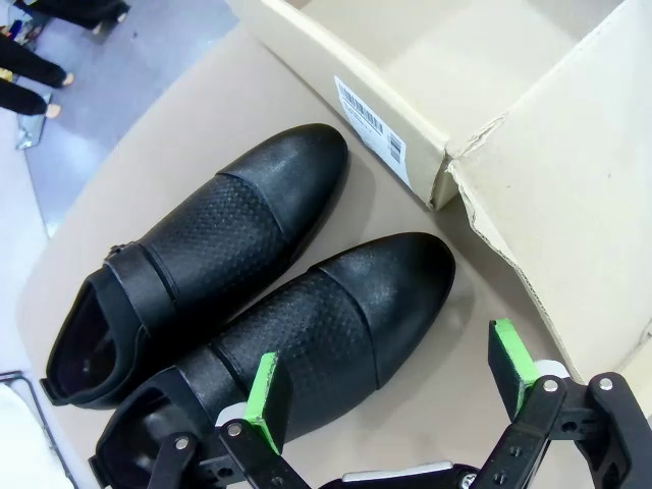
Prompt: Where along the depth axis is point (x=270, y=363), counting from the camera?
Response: About 0.126 m.

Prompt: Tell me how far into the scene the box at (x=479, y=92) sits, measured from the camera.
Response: 0.234 m from the camera.

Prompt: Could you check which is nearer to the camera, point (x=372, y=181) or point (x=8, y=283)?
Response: Point (x=372, y=181) is closer.

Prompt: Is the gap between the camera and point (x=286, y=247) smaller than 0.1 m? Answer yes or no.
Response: no

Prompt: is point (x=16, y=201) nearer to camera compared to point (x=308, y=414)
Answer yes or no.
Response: no

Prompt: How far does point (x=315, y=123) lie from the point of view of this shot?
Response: 0.239 m, roughly.

